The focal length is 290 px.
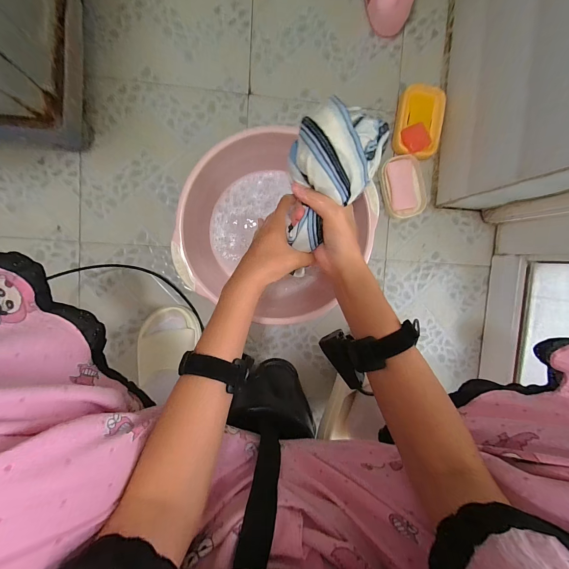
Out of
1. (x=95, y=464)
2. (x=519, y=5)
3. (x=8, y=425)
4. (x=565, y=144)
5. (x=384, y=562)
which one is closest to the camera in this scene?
(x=8, y=425)

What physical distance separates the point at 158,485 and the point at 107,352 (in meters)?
0.407

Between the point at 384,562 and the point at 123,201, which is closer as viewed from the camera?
the point at 384,562

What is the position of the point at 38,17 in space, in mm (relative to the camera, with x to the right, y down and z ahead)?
(-340, -368, 404)

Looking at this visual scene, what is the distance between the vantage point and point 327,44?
1.860ft

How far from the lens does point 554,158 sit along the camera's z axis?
369mm

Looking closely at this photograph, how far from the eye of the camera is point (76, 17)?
46.9 centimetres

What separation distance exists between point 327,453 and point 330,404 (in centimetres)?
15.8

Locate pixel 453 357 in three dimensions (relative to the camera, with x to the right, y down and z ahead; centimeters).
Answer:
(37.5, 16.1, 64.6)

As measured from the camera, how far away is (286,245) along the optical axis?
1.185 feet

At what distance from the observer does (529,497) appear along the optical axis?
24.0 centimetres

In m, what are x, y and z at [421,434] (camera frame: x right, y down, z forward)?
(0.129, 0.142, 0.275)

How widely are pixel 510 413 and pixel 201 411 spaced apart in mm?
354

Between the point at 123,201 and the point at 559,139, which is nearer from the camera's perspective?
the point at 559,139

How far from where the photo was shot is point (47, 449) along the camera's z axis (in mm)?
189

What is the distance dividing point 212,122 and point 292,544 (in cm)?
63.3

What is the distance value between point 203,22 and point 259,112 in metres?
0.188

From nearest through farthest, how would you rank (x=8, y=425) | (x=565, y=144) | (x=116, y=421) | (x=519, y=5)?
(x=8, y=425)
(x=116, y=421)
(x=565, y=144)
(x=519, y=5)

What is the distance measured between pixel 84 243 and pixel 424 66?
748mm

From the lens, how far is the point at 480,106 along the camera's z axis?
497mm

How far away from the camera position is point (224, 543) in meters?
0.258

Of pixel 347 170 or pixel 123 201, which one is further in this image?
pixel 123 201

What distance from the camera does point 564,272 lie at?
48.9 centimetres
